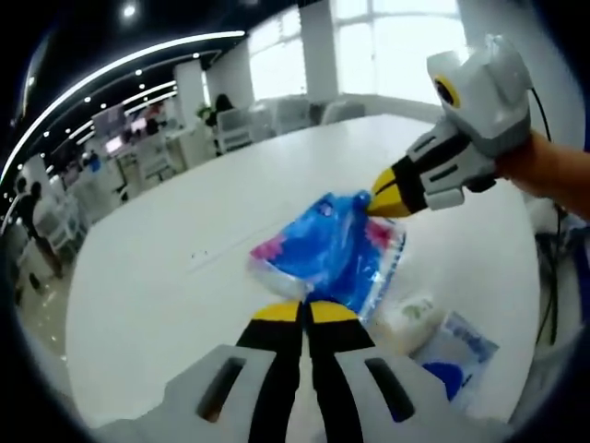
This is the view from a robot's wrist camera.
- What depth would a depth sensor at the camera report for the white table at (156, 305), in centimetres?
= 23.8
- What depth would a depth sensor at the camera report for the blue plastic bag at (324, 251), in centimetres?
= 14.8
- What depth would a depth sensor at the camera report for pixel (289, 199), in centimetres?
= 45.8
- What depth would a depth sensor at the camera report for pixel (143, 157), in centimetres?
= 193.6
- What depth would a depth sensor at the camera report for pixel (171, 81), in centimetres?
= 353.7
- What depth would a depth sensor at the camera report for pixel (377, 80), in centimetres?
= 190.9
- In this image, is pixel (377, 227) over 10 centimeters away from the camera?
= Yes
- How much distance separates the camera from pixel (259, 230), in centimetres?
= 37.8
